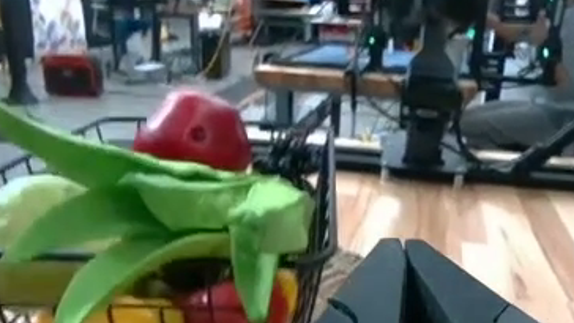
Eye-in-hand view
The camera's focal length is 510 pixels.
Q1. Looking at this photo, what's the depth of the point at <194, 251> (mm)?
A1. 205 mm

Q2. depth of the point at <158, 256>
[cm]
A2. 17.9 cm

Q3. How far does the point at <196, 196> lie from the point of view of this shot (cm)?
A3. 21.8 cm

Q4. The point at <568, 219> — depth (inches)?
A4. 23.7 in

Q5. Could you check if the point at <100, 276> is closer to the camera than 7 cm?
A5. No

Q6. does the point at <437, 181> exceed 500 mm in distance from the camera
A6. Yes

